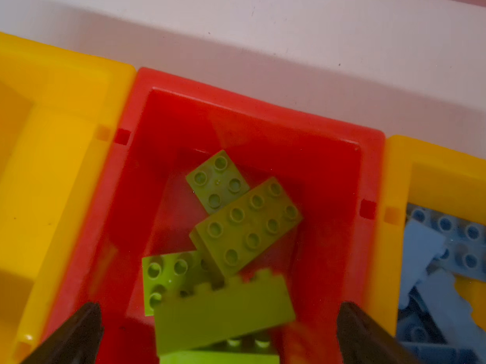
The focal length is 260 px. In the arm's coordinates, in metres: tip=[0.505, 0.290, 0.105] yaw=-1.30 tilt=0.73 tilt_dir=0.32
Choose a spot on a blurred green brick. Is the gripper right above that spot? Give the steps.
Blurred green brick: pixel (224, 315)
Where the gripper would land: (216, 291)
Error right in the picture ≈ 0.004 m
Error up in the picture ≈ -0.012 m
Picture right, in the arm's axes = (cos(yaw), sin(yaw)) = (cos(-1.30), sin(-1.30)) = (0.267, -0.964)
Picture up, in the arm's axes = (-sin(yaw), cos(yaw)) = (0.964, 0.267)
Move = error right × picture right + error up × picture up = 0.004 × (0.267, -0.964) + (-0.012) × (0.964, 0.267) = (-0.011, -0.007) m
Target = tip + move = (0.505, 0.290) + (-0.011, -0.007) = (0.494, 0.283) m
Distance to move = √((-0.011)² + (-0.007)²) = 0.013 m
Lined up (within 0.02 m)? 0.013 < 0.02, so yes
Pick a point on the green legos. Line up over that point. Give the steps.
Green legos: pixel (247, 226)
Where the gripper would land: (216, 291)
Error right in the picture ≈ 0.017 m
Error up in the picture ≈ 0.032 m
Picture right, in the arm's axes = (cos(yaw), sin(yaw)) = (cos(-1.30), sin(-1.30)) = (0.267, -0.964)
Picture up, in the arm's axes = (-sin(yaw), cos(yaw)) = (0.964, 0.267)
Move = error right × picture right + error up × picture up = 0.017 × (0.267, -0.964) + 0.032 × (0.964, 0.267) = (0.035, -0.008) m
Target = tip + move = (0.505, 0.290) + (0.035, -0.008) = (0.540, 0.282) m
Distance to move = √(0.035² + (-0.008)²) = 0.036 m
Lined up before the move (within 0.02 m)? 0.036 ≥ 0.02, so no
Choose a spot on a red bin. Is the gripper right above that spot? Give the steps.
Red bin: pixel (260, 116)
Where the gripper would land: (216, 291)
Error right in the picture ≈ 0.021 m
Error up in the picture ≈ 0.076 m
Picture right, in the arm's axes = (cos(yaw), sin(yaw)) = (cos(-1.30), sin(-1.30)) = (0.267, -0.964)
Picture up, in the arm's axes = (-sin(yaw), cos(yaw)) = (0.964, 0.267)
Move = error right × picture right + error up × picture up = 0.021 × (0.267, -0.964) + 0.076 × (0.964, 0.267) = (0.079, 0.000) m
Target = tip + move = (0.505, 0.290) + (0.079, 0.000) = (0.584, 0.290) m
Distance to move = √(0.079² + 0.000²) = 0.079 m
Lined up (within 0.02 m)? 0.079 ≥ 0.02, so no
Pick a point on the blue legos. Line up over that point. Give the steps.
Blue legos: pixel (443, 300)
Where the gripper would land: (216, 291)
Error right in the picture ≈ 0.122 m
Error up in the picture ≈ -0.006 m
Picture right, in the arm's axes = (cos(yaw), sin(yaw)) = (cos(-1.30), sin(-1.30)) = (0.267, -0.964)
Picture up, in the arm's axes = (-sin(yaw), cos(yaw)) = (0.964, 0.267)
Move = error right × picture right + error up × picture up = 0.122 × (0.267, -0.964) + (-0.006) × (0.964, 0.267) = (0.027, -0.119) m
Target = tip + move = (0.505, 0.290) + (0.027, -0.119) = (0.532, 0.171) m
Distance to move = √(0.027² + (-0.119)²) = 0.122 m
Lined up before the move (within 0.02 m)? 0.122 ≥ 0.02, so no
